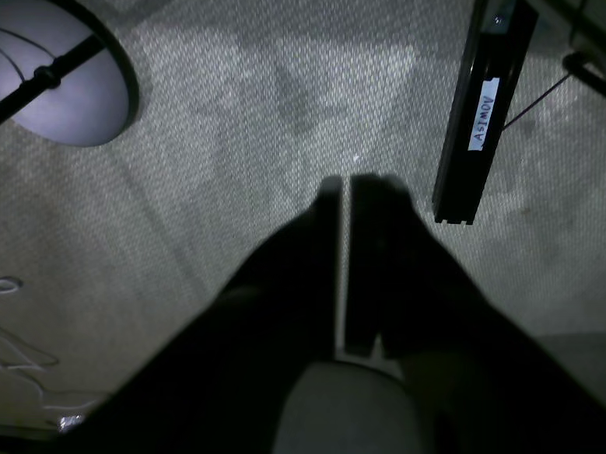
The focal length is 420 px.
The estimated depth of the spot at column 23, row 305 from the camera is 105.0 centimeters.
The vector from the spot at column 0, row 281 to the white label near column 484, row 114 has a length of 103.6 centimeters.
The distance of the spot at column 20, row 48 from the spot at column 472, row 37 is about 62.0 centimeters.
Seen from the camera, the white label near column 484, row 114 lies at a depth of 54.6 centimeters.
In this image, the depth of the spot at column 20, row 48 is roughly 65.4 centimeters.
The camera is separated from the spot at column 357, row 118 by 63.3 centimeters.
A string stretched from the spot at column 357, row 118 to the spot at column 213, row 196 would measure 29.2 centimeters.
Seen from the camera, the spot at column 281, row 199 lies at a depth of 74.8 centimeters.
